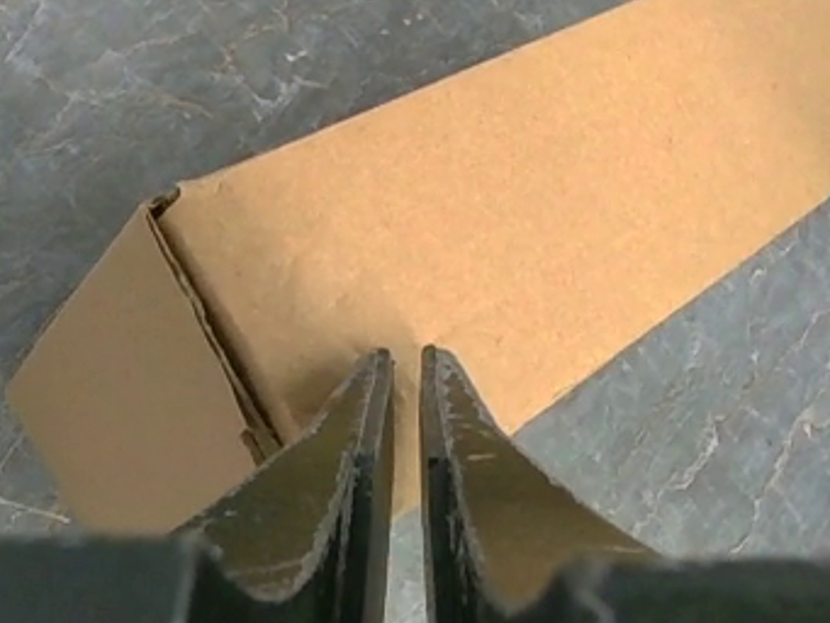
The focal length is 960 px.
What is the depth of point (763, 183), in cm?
20.9
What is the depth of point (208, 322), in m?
0.145
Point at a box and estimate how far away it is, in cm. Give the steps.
Position in the image: (514, 215)
Endpoints: (445, 80), (571, 388)
Size in the image = sqrt((571 - 445)^2 + (388 - 80)^2) = 333 px
Actual size: about 6.0 cm
Depth = focal length * actual size / size in the image = 960 * 6.0 / 333 = 17.3 cm
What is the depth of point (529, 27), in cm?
44.3
